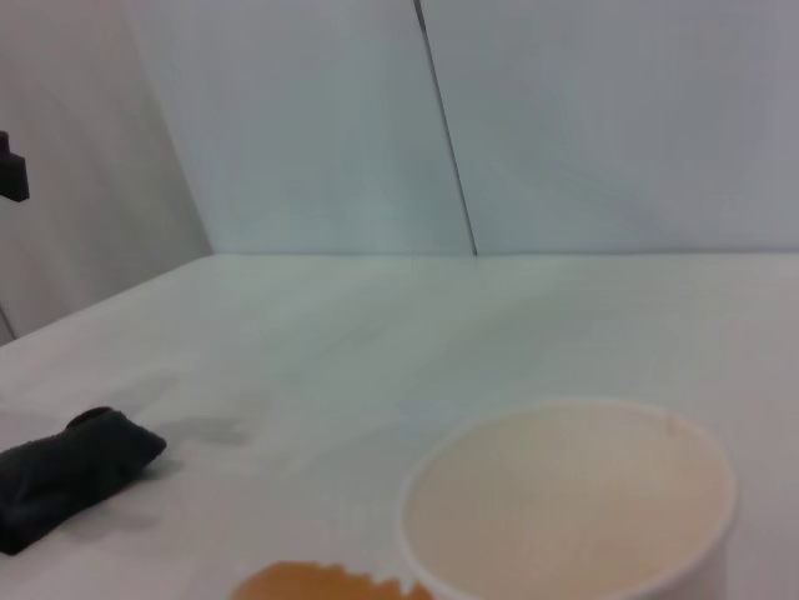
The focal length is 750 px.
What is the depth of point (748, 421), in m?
0.31
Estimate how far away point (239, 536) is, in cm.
32.1
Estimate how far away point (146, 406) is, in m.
0.49
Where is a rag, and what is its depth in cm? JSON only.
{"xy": [66, 470], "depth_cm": 37.2}
